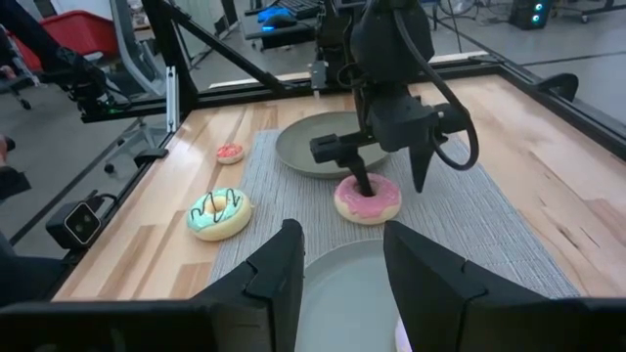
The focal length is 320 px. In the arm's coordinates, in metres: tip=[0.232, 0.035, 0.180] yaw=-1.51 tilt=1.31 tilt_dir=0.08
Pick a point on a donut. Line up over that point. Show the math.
Donut: at (368, 210)
Where the gripper would land: below the image
Gap right in the image ~ 0.038 m
Gap up in the image ~ 0.203 m
Image right, in the arm's axes = (cos(yaw), sin(yaw)) = (cos(-1.51), sin(-1.51)) = (0.061, -0.998)
Image up, in the arm's axes = (-sin(yaw), cos(yaw)) = (0.998, 0.061)
Move = gap right * image right + gap up * image up = 0.038 * (0.061, -0.998) + 0.203 * (0.998, 0.061) = (0.205, -0.026) m
New position = tip + move = (0.232, 0.035) + (0.205, -0.026) = (0.437, 0.009) m
Length of the move = sqrt(0.205**2 + (-0.026)**2) = 0.207 m
Lined up before the move (within 0.02 m)? 0.207 >= 0.02, so no
